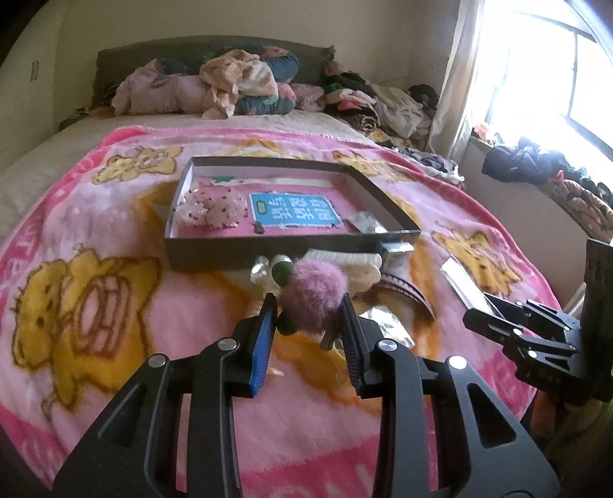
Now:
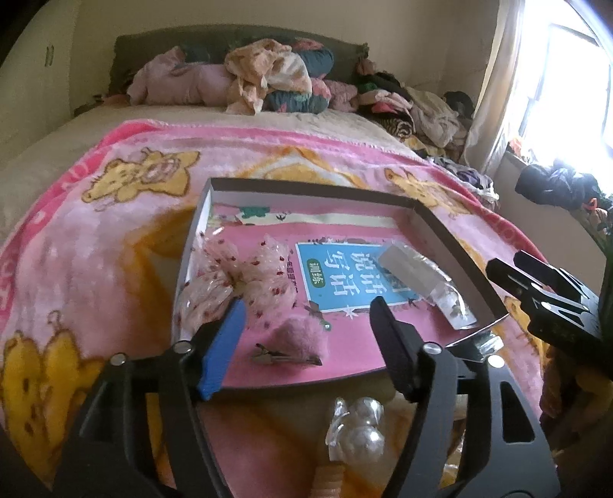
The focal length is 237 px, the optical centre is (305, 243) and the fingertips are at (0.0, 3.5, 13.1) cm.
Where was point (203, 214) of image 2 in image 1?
[186, 181]
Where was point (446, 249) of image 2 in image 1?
[371, 196]
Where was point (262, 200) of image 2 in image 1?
[229, 171]
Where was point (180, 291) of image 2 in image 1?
[170, 219]
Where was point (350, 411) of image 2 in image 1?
[269, 261]
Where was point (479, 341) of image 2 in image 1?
[385, 242]
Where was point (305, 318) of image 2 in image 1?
[251, 228]
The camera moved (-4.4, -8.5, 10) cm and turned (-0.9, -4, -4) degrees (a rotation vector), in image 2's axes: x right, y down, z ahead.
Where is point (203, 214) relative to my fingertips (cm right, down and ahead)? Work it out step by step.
Match in image 1: (186, 181)
Lens distortion: too large to triangulate
Depth by eye ≈ 22.2 cm
Right of the camera ≈ -10.3 cm
Down from the camera ≈ -3.0 cm
From the fingertips = (right, down, depth) - fingertips = (-10.3, -3.0, 22.2) - (0.0, 3.5, 13.1) = (-10.3, -6.5, 9.1) cm
If I closed now, would that point be between the fingertips? no
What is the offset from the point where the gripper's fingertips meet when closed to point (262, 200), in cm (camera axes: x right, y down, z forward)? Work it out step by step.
Match in image 1: (229, 171)
Lens distortion: too large to triangulate
Depth by eye ≈ 28.3 cm
Right of the camera ≈ -5.3 cm
Down from the camera ≈ -5.3 cm
From the fingertips = (right, down, depth) - fingertips = (-5.3, -5.3, 28.3) - (0.0, 3.5, 13.1) = (-5.3, -8.8, 15.2) cm
If I closed now, would that point be between the fingertips? no
